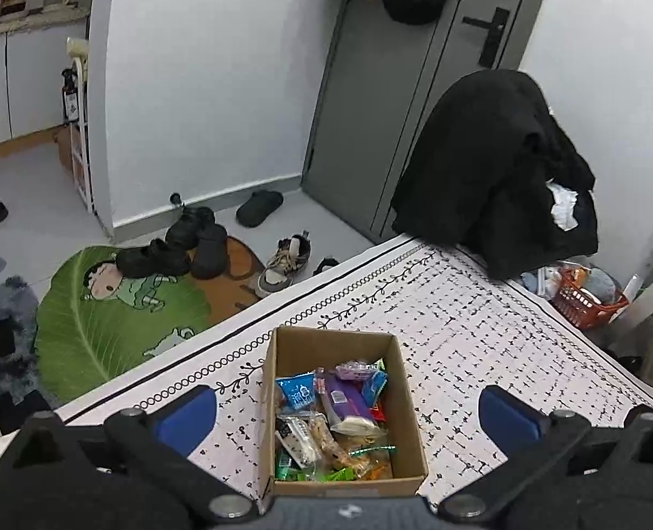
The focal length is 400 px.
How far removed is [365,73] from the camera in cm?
139.2

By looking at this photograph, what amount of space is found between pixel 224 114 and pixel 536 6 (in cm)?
108.4

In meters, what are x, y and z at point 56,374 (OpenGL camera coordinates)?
(-0.702, -0.267, -0.838)

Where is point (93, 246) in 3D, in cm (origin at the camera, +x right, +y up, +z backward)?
(-82.4, 7.7, -124.5)

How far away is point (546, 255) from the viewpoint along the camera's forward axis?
79.4 centimetres

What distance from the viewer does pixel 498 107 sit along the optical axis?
0.663 m

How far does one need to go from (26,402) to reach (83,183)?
0.914 m

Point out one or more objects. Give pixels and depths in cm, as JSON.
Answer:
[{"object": "green mat", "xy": [104, 321], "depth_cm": 102.0}, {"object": "blue packet", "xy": [297, 391], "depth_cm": 43.4}, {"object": "patterned tablecloth", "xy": [487, 331], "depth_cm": 62.8}, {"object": "purple packet", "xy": [347, 398], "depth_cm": 43.2}, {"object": "small open cardboard box", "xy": [407, 401], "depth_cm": 40.6}]

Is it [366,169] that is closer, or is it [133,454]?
[133,454]

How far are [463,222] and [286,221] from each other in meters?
0.979

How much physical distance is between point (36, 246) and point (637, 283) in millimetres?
1949

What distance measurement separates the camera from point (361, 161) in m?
1.545

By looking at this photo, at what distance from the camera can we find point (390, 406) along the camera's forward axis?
446 mm

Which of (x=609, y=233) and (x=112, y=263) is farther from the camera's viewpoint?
(x=112, y=263)

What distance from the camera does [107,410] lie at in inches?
15.87

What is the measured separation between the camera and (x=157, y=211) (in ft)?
4.437

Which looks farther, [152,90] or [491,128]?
[152,90]

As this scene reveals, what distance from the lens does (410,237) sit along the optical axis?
0.808 meters
